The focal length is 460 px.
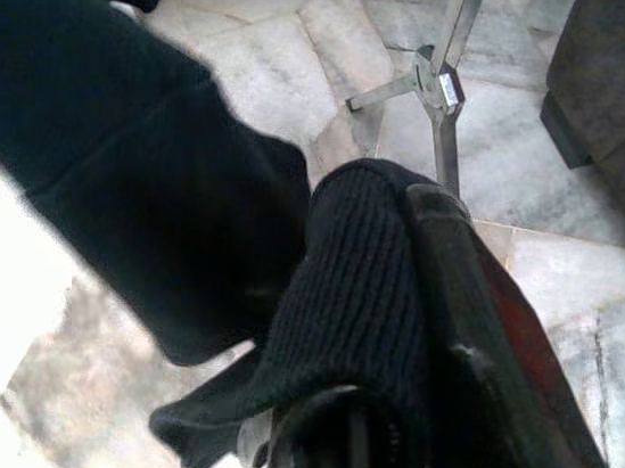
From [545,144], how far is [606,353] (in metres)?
0.354

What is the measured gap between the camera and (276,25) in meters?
0.907

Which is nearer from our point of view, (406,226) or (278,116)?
(406,226)

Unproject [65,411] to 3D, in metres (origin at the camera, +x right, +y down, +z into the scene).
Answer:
(-0.356, 0.256, 0.674)

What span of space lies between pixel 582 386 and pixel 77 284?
30.54 inches

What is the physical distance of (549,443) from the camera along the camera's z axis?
0.214 ft

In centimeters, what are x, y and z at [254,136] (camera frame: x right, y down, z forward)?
(-1.5, -2.6, 12.0)

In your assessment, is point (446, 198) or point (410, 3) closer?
point (446, 198)

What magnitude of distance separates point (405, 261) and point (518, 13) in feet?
3.329

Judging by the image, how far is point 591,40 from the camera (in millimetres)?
600

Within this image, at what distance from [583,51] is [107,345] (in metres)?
0.805

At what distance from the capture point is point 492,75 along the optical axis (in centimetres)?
83.7

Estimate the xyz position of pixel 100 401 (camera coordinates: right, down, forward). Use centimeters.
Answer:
(-30.6, 24.2, 67.5)

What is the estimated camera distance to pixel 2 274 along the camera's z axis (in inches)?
29.68

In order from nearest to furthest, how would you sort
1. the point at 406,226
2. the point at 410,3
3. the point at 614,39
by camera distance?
the point at 406,226, the point at 614,39, the point at 410,3

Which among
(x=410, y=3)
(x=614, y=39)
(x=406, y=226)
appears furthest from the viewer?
(x=410, y=3)

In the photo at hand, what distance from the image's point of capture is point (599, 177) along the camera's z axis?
29.68 inches

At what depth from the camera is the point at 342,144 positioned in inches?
31.55

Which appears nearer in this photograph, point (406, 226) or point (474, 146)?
point (406, 226)

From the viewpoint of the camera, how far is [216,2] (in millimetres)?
934

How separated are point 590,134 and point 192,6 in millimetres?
773

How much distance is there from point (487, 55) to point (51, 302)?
0.872 metres

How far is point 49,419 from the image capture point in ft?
2.202
